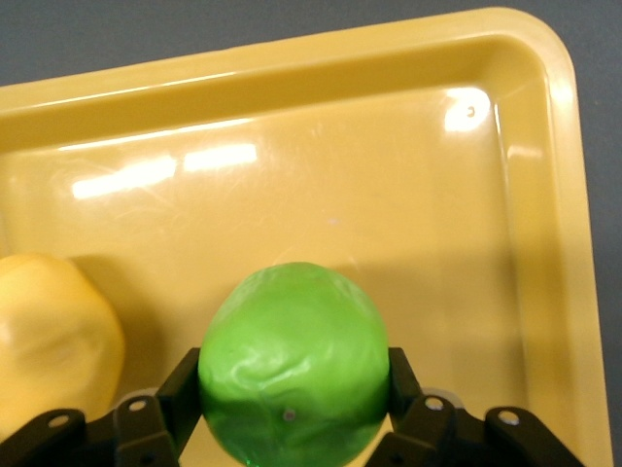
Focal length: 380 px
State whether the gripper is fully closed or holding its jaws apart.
Jaws apart, around an object

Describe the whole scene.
A shiny yellow tray with a raised rim rests on a dark grey surface. A rounded, glossy green object sits between the black gripper jaws at the bottom, and a rounded yellow object is partly visible at the left edge.

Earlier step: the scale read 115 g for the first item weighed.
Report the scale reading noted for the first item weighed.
The scale read 115 g for the first item.

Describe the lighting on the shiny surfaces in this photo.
Bright, with glare reflections

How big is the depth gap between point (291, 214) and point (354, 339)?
about 66mm

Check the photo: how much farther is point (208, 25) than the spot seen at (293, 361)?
about 75mm

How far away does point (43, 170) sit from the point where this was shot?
about 208mm

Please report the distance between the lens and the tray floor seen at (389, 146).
about 198mm

